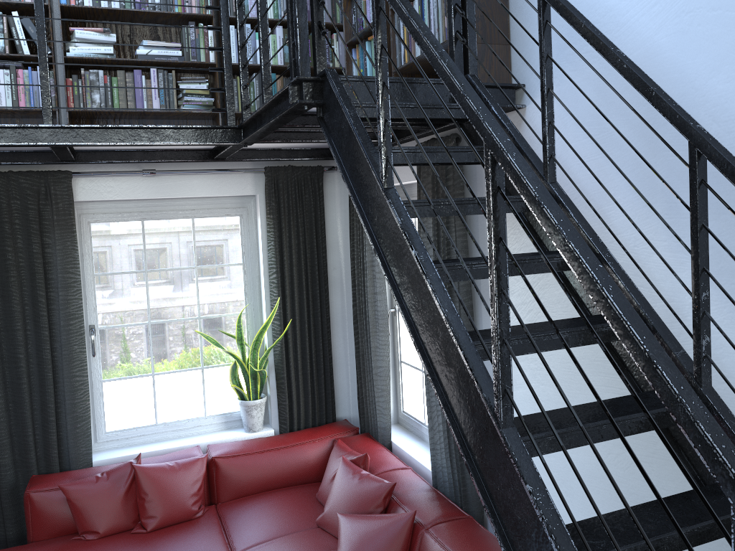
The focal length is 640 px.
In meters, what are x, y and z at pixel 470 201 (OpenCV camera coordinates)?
(0.31, -0.15, 1.91)

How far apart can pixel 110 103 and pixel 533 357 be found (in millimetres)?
2734

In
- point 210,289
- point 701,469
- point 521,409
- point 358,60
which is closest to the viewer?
point 701,469

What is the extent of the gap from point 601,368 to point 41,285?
309 centimetres

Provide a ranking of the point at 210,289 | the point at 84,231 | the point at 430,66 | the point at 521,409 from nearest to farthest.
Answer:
the point at 521,409
the point at 430,66
the point at 84,231
the point at 210,289

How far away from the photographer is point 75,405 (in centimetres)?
379

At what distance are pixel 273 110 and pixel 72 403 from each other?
2306 mm

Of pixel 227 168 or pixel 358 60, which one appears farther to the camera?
pixel 227 168

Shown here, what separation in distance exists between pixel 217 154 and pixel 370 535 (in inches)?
96.9

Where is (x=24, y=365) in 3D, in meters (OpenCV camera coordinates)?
(-1.98, 0.67, 3.68)

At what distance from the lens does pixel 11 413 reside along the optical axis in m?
3.71

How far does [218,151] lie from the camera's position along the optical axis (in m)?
4.03

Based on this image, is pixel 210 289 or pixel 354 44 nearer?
pixel 354 44

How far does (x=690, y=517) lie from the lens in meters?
1.33

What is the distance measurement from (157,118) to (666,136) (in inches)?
121

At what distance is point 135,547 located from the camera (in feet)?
10.8

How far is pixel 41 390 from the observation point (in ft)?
12.2

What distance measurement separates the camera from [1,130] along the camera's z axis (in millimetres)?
2904

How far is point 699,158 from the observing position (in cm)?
149

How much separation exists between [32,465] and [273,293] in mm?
1729

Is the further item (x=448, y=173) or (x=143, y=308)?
(x=143, y=308)

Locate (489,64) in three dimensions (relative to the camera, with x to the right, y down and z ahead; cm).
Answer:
(50, -75, 259)

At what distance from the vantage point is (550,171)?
2.00 meters
